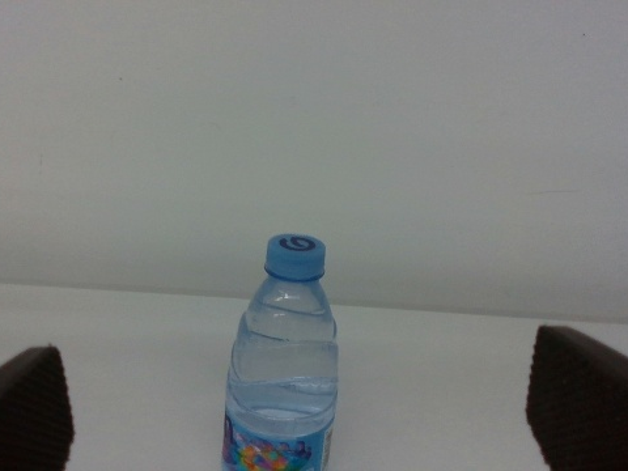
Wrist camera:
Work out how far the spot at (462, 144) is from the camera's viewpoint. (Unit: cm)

62.8

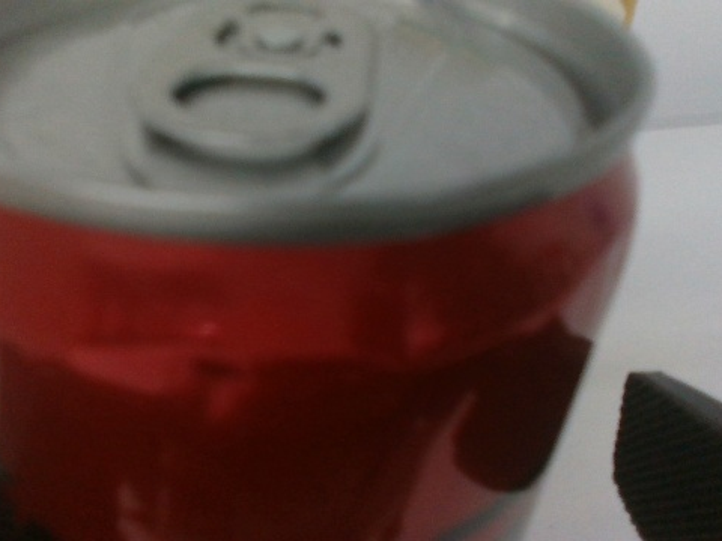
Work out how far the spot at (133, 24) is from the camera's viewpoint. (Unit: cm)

34.6

